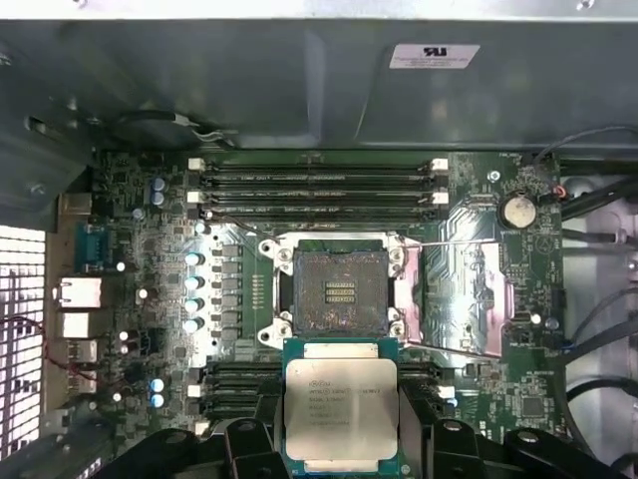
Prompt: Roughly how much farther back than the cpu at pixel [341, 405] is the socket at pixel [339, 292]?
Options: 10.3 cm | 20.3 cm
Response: 10.3 cm

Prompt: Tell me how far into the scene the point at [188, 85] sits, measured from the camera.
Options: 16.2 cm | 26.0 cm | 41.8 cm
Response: 16.2 cm

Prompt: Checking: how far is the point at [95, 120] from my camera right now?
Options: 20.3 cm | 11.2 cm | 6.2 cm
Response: 20.3 cm

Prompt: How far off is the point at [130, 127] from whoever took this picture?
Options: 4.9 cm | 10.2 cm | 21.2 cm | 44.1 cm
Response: 21.2 cm

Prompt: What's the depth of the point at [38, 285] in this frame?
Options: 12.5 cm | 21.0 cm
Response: 21.0 cm

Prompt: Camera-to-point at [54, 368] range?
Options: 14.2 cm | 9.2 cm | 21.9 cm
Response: 21.9 cm

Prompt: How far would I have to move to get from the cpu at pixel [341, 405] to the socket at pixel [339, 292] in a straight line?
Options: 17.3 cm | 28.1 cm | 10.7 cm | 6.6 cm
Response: 10.7 cm

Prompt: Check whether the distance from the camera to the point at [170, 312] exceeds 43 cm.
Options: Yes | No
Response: No

